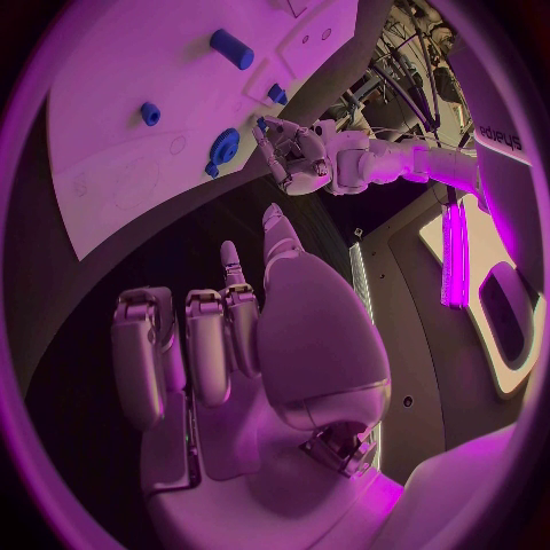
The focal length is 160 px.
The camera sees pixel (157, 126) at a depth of 10 cm.
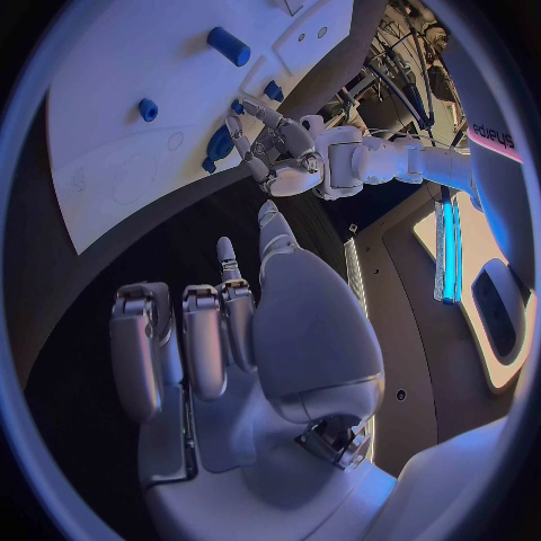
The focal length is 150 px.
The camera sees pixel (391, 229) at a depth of 213 cm.
